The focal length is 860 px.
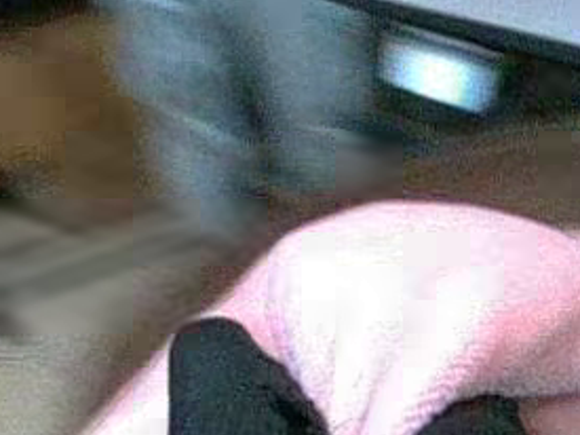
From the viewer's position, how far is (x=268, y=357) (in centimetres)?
7.8

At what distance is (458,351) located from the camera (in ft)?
0.255

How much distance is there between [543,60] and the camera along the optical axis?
677 mm

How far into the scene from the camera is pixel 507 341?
3.19 inches

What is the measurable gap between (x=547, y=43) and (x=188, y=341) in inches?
25.14

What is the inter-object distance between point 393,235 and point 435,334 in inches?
0.63

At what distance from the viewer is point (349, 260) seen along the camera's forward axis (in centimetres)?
8.7

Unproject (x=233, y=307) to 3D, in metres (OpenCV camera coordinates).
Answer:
(-0.006, 0.010, 0.092)

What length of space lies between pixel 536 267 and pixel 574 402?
17 millimetres

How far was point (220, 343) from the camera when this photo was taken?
3.14 inches

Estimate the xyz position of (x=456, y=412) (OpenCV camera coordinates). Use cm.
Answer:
(1.5, 1.7, 7.4)

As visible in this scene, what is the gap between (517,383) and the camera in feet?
0.268

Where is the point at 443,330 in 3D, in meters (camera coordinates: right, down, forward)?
(0.014, 0.011, 0.080)

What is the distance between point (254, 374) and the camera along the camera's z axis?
75mm

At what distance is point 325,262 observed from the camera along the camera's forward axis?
88 mm
